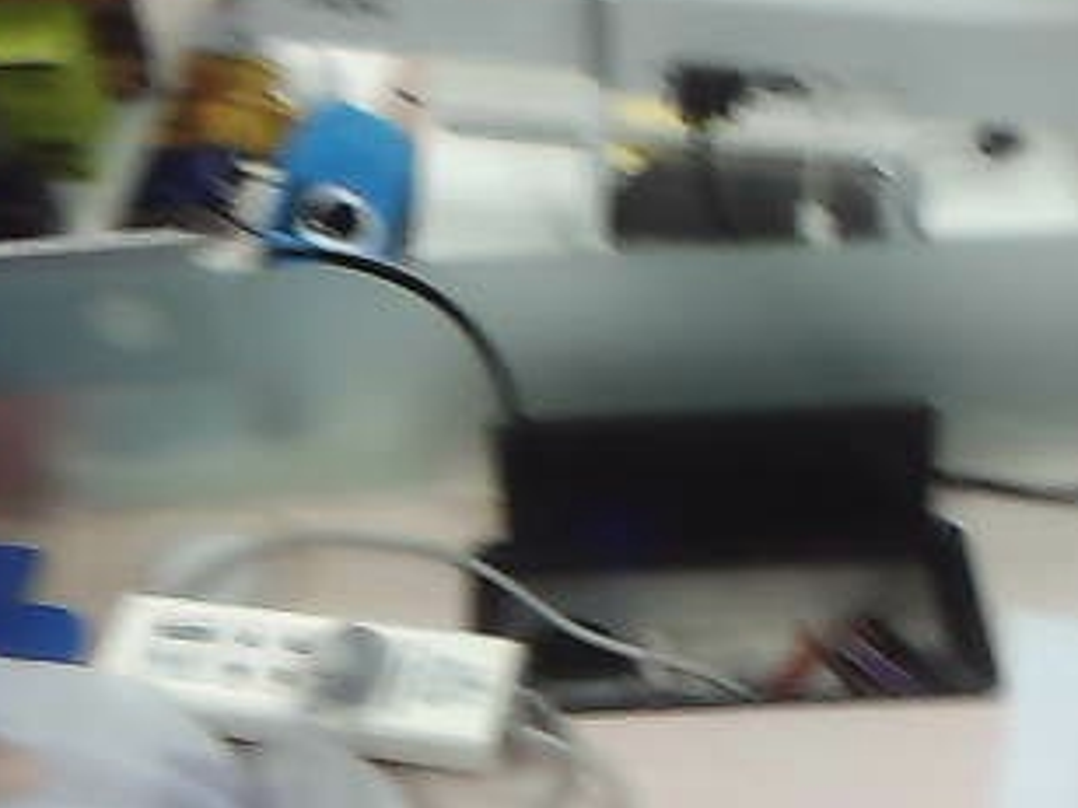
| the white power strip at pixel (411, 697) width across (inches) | 2 |
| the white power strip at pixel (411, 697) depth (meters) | 0.72 |
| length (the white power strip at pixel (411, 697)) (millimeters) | 202 |
